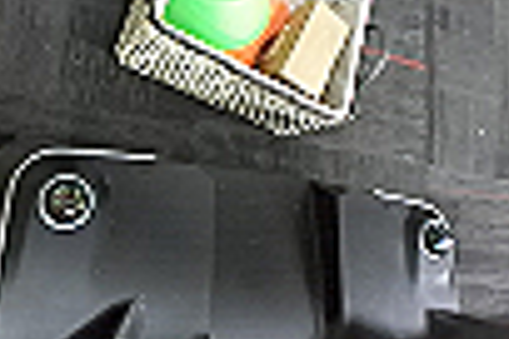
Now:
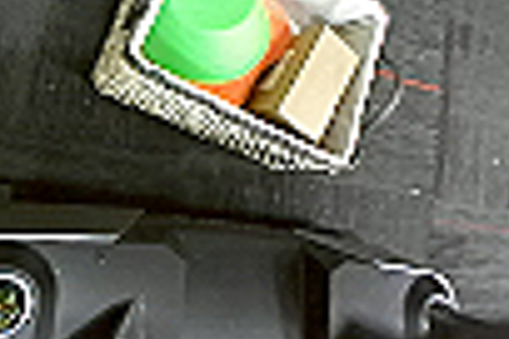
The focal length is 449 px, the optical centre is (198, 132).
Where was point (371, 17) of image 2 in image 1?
out of view
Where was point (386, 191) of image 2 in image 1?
[383, 157]
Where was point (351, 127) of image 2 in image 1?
[347, 83]
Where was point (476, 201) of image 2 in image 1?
[466, 168]
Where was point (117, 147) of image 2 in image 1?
[139, 114]
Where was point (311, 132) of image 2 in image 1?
[312, 89]
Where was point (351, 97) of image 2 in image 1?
[346, 57]
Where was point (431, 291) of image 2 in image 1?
[426, 217]
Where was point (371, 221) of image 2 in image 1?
[371, 185]
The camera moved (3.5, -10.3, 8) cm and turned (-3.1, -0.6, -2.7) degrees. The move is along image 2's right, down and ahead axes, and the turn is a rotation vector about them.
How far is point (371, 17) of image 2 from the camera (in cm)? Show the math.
Same point in image 1: out of view, so can't triangulate
Depth by eye ≈ 73.6 cm
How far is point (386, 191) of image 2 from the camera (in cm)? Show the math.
Same point in image 1: (383, 157)
Lens distortion: small
With the camera's turn undone = (383, 157) rotated by (3.1, 0.6, 2.7) degrees = (387, 142)
Disparity in y = 142 - 191 = -49 px
Pixels from centre = 142 - 132 = 10 px
Depth = (focal length × move down - pixels from centre × move ahead) / disparity = (449 × (-10.3) - 10 × 8) / (-49) = (-4624.7 - 80) / (-49) = -4704.7 / (-49) = 96.0 cm
